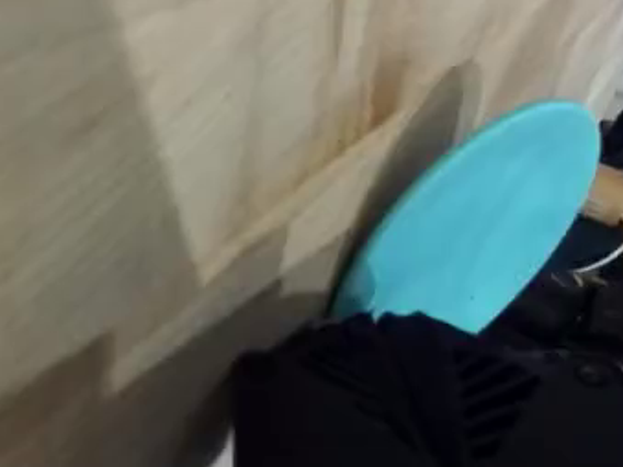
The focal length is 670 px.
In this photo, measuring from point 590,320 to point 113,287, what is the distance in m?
0.56

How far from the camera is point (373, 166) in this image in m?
0.18

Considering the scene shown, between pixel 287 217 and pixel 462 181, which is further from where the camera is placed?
pixel 462 181

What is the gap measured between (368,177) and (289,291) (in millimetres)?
36

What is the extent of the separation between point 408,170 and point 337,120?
0.06 metres

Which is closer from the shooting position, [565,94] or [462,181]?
[462,181]

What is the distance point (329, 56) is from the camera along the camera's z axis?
127 mm

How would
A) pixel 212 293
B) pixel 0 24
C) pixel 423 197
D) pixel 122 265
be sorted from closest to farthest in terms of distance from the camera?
1. pixel 0 24
2. pixel 122 265
3. pixel 212 293
4. pixel 423 197

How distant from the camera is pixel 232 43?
0.10 metres

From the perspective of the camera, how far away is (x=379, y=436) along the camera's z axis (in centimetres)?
14.1

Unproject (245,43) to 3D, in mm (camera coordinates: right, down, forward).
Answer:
(-10, -28, 99)

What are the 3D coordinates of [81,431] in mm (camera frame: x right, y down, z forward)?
(-37, 32, 103)

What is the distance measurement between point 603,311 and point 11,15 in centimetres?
60.6

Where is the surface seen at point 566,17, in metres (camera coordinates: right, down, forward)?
(0.122, -0.104, 0.352)

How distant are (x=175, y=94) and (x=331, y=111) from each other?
55 millimetres

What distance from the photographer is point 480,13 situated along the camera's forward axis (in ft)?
0.68

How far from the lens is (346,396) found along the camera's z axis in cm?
15.0

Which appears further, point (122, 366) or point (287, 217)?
point (287, 217)

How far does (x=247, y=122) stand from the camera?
10.9 centimetres

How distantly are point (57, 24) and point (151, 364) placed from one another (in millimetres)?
67

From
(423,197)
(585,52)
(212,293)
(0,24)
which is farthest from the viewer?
(585,52)

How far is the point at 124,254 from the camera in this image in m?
0.09

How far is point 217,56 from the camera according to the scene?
9.4 centimetres
